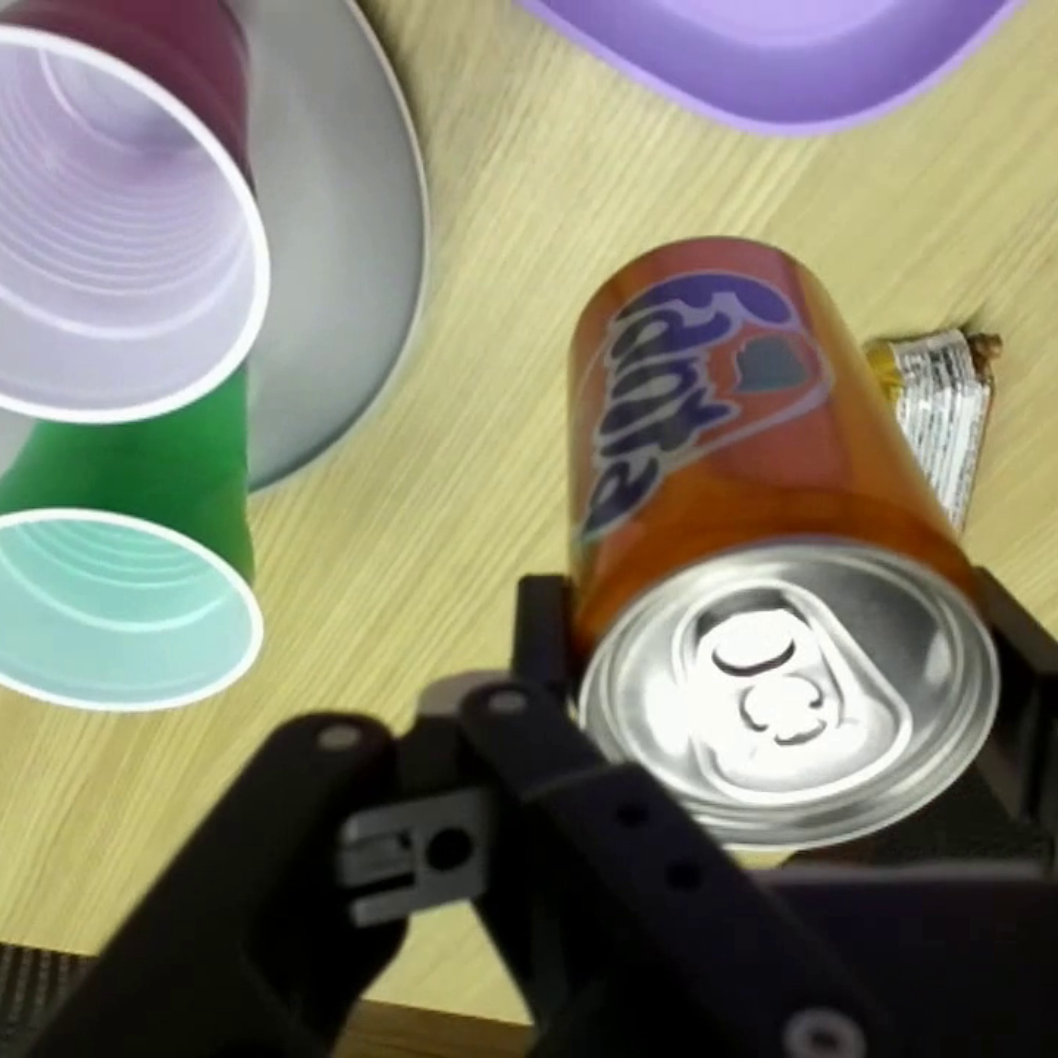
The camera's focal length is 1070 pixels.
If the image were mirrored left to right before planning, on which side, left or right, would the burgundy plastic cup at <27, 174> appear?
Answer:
Right
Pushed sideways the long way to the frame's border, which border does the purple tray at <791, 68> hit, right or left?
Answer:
Left
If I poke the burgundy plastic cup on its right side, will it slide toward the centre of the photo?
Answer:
No
